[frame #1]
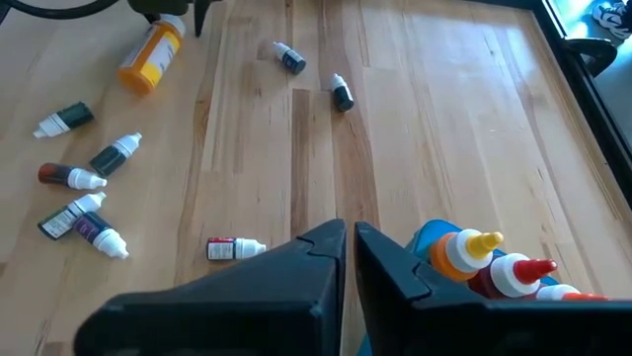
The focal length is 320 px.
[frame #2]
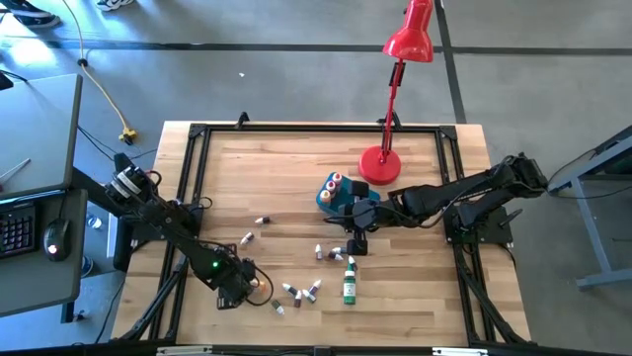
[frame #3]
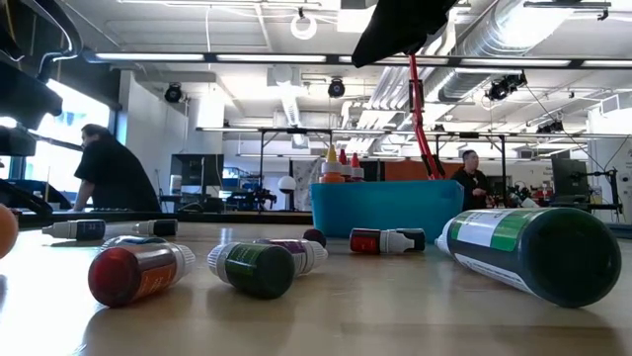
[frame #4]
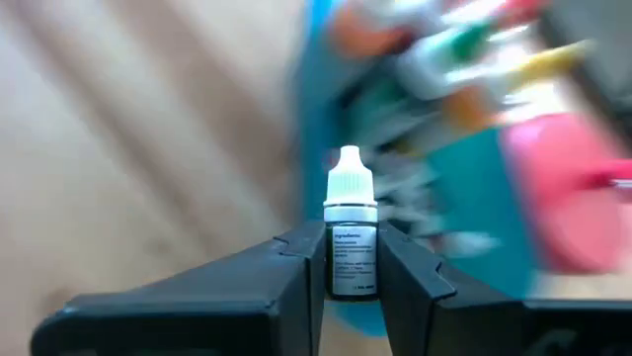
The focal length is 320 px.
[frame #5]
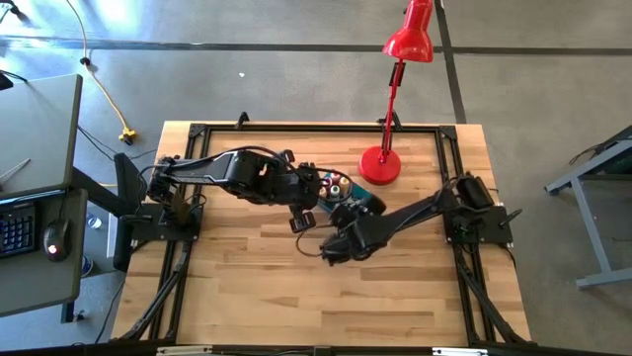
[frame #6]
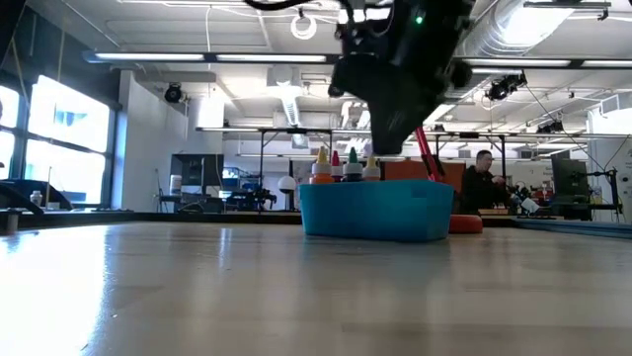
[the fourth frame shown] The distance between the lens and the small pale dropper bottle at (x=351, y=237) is 9.5 centimetres.
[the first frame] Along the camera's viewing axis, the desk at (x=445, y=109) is 40.3 centimetres out.
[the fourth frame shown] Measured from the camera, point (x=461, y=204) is 21.5 centimetres away.
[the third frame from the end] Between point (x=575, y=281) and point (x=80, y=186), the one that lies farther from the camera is point (x=575, y=281).
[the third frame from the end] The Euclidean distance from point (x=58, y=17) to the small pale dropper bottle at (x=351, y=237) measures 19.9 centimetres.
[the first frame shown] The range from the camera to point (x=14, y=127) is 29.5 centimetres.
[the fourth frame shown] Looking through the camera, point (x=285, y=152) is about 20.2 centimetres away.
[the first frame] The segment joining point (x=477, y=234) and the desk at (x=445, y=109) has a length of 23.3 centimetres.
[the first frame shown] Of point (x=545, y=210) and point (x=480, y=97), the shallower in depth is point (x=545, y=210).
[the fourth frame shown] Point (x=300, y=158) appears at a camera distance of 20.5 centimetres.
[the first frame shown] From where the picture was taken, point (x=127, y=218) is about 27.8 centimetres away.
